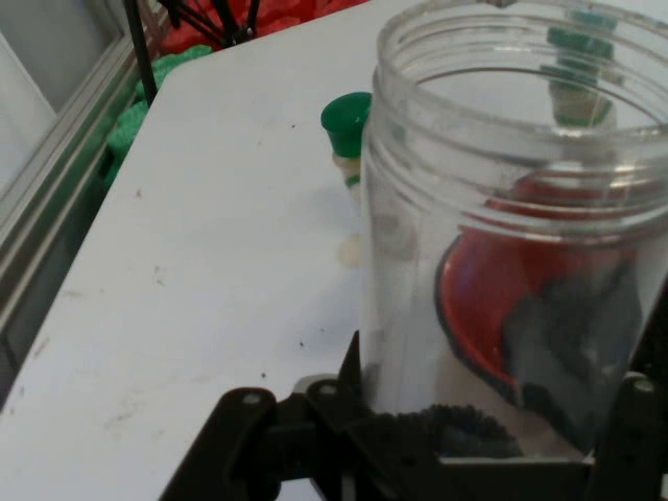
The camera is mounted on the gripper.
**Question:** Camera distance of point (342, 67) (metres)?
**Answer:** 0.674 metres

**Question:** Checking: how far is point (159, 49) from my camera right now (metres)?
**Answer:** 1.139 metres

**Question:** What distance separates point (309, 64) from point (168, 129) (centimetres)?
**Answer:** 17.3 centimetres

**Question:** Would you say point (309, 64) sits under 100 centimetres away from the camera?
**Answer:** yes

